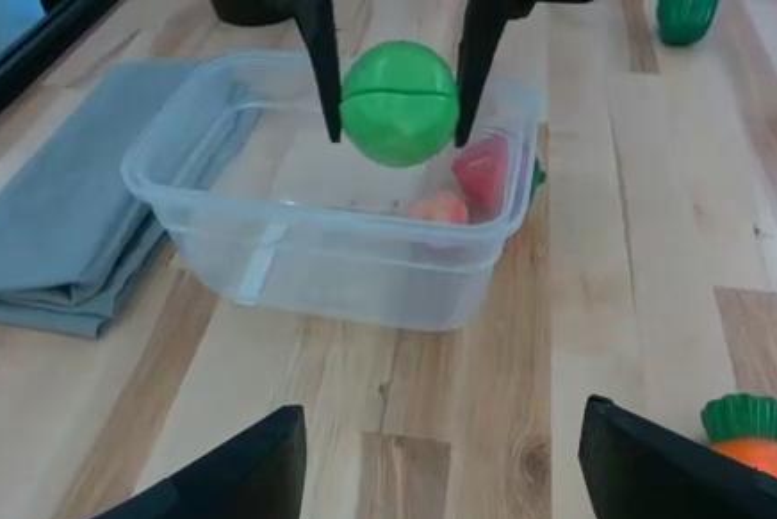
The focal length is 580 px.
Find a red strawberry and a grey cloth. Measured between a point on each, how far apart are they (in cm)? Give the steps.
Red strawberry: at (480, 161), depth ≈ 31.4 cm
Grey cloth: at (45, 261), depth ≈ 30.0 cm
Gap in the image plane ≈ 23.6 cm
Depth gap = 31.4 − 30.0 = 1.4 cm
Straight-line distance = √(gap in the image plane² + depth gap²) = √(23.6² + 1.4²) = 23.6 cm
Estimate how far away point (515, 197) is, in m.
0.235
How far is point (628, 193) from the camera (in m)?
0.365
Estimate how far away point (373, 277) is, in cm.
25.7
